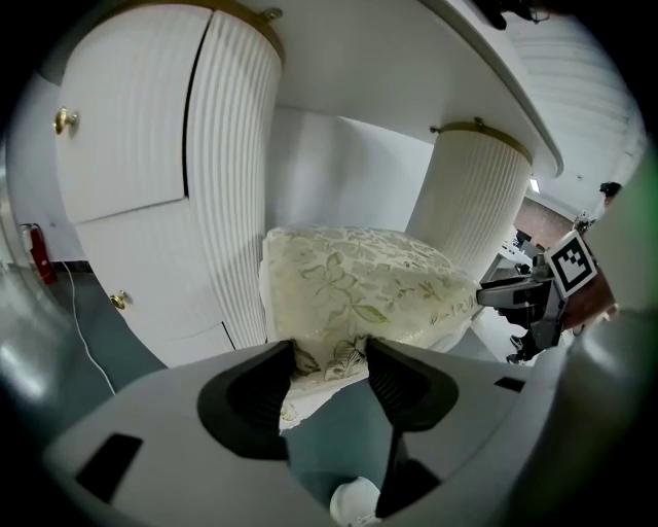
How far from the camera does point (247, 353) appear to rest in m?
0.067

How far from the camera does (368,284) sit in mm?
115

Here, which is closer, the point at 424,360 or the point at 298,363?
the point at 424,360

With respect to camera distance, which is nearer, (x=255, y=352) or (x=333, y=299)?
(x=255, y=352)

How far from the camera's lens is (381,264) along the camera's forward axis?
133 millimetres

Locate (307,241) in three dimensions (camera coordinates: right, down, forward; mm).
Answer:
(-20, -21, 144)

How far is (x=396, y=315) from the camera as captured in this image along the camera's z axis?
0.336 feet

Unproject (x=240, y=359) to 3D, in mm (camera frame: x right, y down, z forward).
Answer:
(-42, 45, 60)

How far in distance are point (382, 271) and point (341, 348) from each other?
0.071 m

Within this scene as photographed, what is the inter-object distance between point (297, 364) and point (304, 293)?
4.8 cm

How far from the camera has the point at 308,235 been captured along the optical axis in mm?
151

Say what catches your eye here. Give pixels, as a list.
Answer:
- red extinguisher (39, 257)

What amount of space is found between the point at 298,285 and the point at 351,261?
0.048 metres

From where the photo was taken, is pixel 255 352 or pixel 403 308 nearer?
pixel 255 352

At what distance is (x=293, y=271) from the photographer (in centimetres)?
12.1

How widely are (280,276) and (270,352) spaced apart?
0.060 meters

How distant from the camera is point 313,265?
0.125 metres

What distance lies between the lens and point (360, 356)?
0.304 feet
